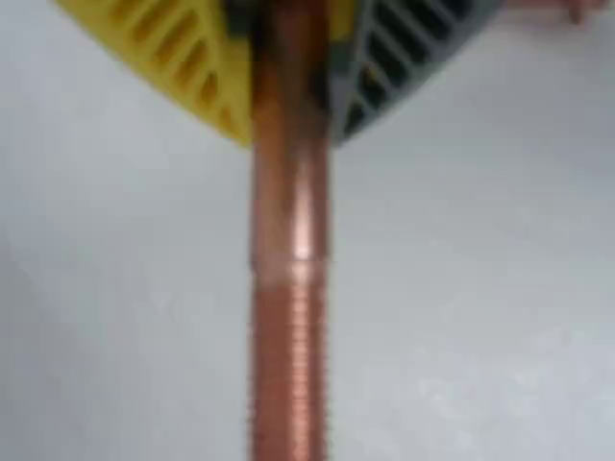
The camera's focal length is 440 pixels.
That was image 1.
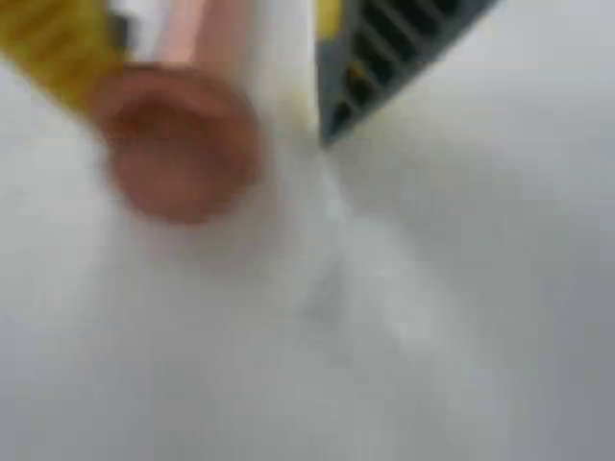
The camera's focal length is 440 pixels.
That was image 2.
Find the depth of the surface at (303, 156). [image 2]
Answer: 11.1 centimetres
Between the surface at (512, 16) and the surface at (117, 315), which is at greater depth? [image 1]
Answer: the surface at (117, 315)
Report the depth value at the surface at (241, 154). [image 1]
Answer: 20.5 centimetres
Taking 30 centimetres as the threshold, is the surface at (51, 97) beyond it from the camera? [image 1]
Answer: no
